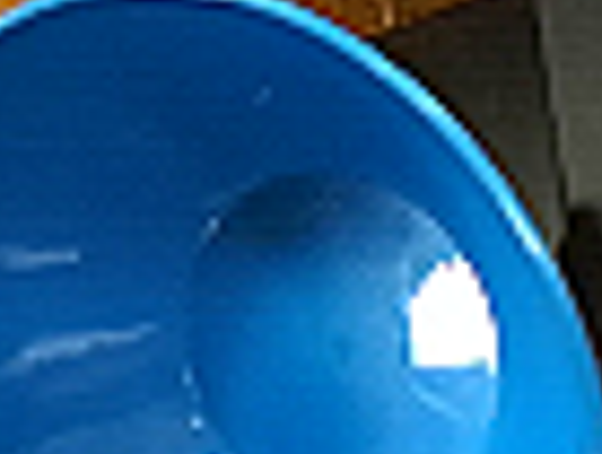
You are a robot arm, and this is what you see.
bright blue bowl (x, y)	(196, 301)
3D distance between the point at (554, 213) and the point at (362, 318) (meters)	0.306
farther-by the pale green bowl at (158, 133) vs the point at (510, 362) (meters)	not visible
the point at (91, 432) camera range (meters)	0.205
